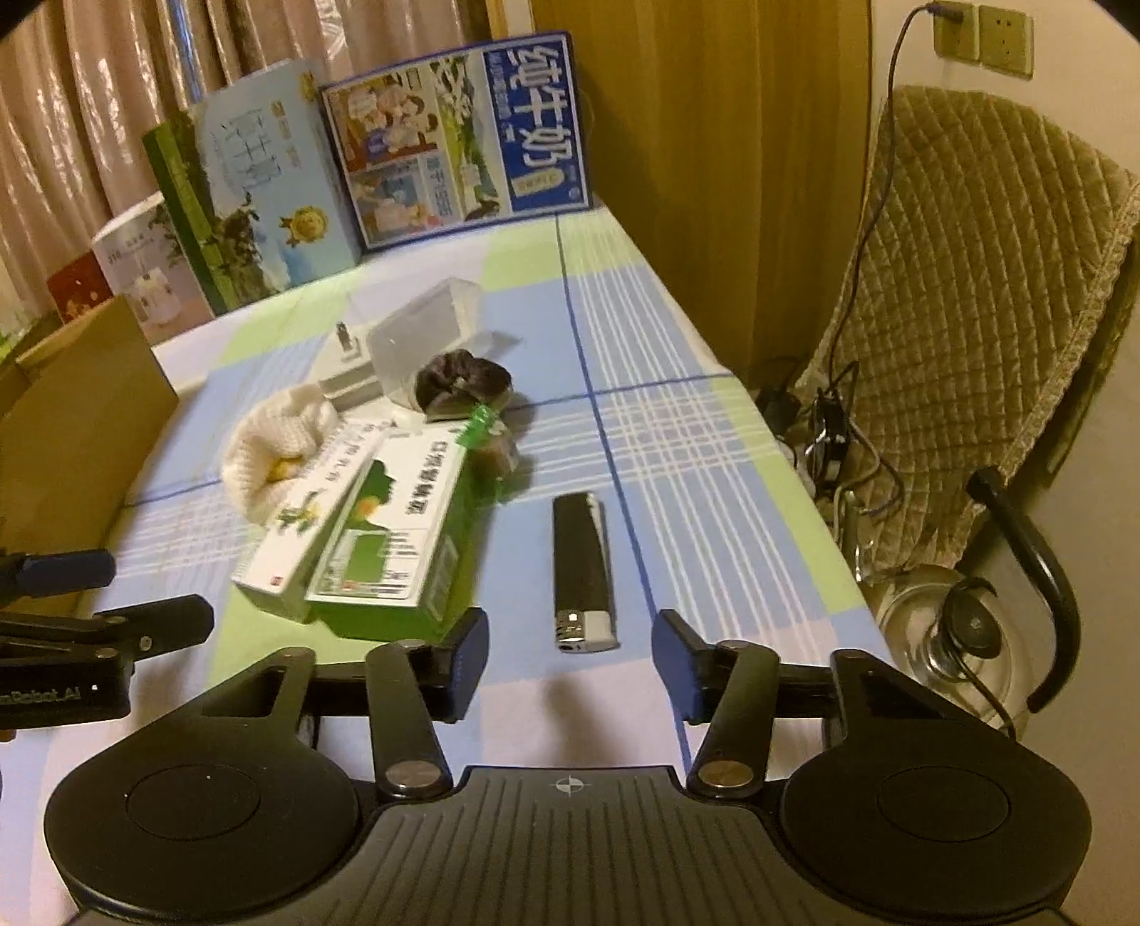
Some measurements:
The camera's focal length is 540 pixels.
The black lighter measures 0.025 metres across.
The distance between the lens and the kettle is 0.299 metres.
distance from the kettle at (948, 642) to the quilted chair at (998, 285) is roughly 0.415 metres
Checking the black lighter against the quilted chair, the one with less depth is the black lighter.
